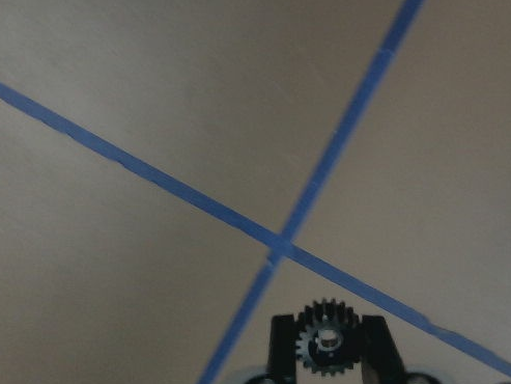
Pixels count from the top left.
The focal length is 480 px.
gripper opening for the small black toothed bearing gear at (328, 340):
1.9 centimetres.
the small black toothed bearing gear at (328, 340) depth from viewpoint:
15.2 centimetres.
